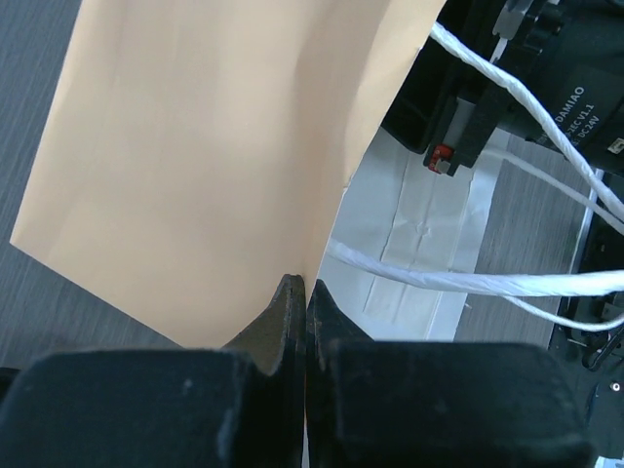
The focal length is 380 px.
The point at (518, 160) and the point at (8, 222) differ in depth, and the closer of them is the point at (8, 222).
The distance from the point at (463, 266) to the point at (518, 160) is 5.0in.
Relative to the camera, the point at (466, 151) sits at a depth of 6.7in.
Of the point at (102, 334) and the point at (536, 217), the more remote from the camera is the point at (536, 217).
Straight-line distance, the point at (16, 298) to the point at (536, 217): 20.0in.
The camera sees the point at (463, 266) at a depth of 15.2in.
